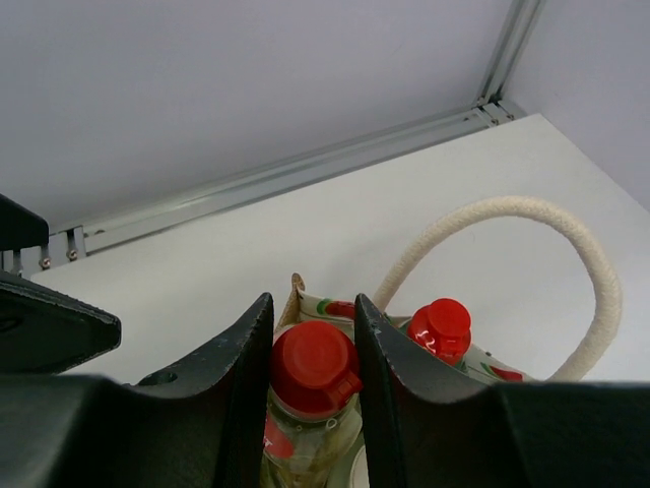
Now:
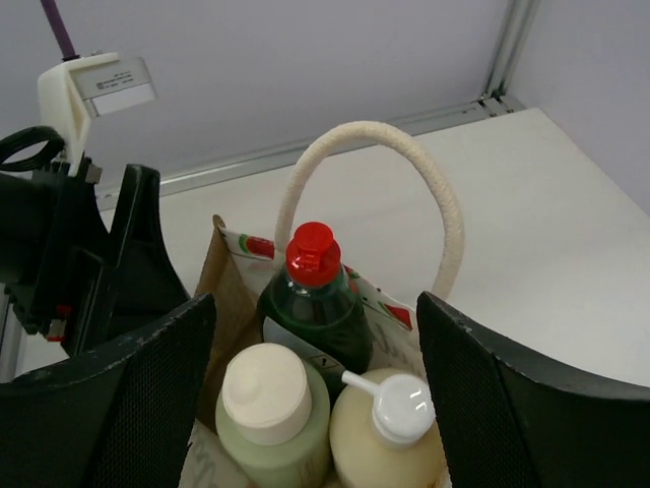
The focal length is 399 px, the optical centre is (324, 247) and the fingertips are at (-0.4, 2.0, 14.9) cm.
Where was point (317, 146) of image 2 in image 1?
[438, 229]
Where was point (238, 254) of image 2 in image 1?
[310, 315]
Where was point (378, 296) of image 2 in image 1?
[484, 358]
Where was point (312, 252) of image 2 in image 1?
[453, 337]
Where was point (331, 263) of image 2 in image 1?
[465, 346]
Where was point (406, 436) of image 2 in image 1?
out of view
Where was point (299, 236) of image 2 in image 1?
[430, 318]
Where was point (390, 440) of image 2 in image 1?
out of view
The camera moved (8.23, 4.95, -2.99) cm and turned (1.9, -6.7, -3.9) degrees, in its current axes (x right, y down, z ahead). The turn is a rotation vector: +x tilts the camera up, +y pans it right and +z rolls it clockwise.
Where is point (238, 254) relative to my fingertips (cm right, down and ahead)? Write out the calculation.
In image 1: (310, 315)
Lens distortion: small
With the camera's turn undone = (310, 315) rotated by (-1.9, 6.7, 3.9) degrees = (352, 329)
Shift in x = 352 - 238 = 114 px
Pixels from centre = 352 - 324 = 28 px
Depth = (focal length × move right - pixels from centre × move ahead) / shift = (399 × 8.23 - 28 × (-2.99)) / 114 = (3283.77 - (-83.72)) / 114 = 3367.49 / 114 = 29.5 cm
Right of the camera = (x - centre x) × depth / focal length = (238 - 324) × 29.5 / 399 = -6.4 cm
Down from the camera = (y - centre y) × depth / focal length = (254 - 247) × 29.5 / 399 = 0.5 cm
Offset = (right, down, depth) - fingertips = (-6.4, 0.5, 29.5) - (-0.4, 2.0, 14.9) = (-6.0, -1.5, 14.6) cm
Between the fingers? no
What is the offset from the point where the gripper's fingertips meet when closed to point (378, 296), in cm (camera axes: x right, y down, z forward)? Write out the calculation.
In image 1: (484, 358)
Lens distortion: small
With the camera's turn undone = (484, 358) rotated by (-1.9, 6.7, 3.9) degrees = (534, 392)
Shift in x = 534 - 378 = 156 px
Pixels from centre = 534 - 324 = 210 px
Depth = (focal length × move right - pixels from centre × move ahead) / shift = (399 × 8.23 - 210 × (-2.99)) / 156 = (3283.77 - (-627.9)) / 156 = 3911.67 / 156 = 25.1 cm
Right of the camera = (x - centre x) × depth / focal length = (378 - 324) × 25.1 / 399 = 3.4 cm
Down from the camera = (y - centre y) × depth / focal length = (296 - 247) × 25.1 / 399 = 3.1 cm
Offset = (right, down, depth) - fingertips = (3.4, 3.1, 25.1) - (-0.4, 2.0, 14.9) = (3.8, 1.1, 10.2) cm
Between the fingers? no
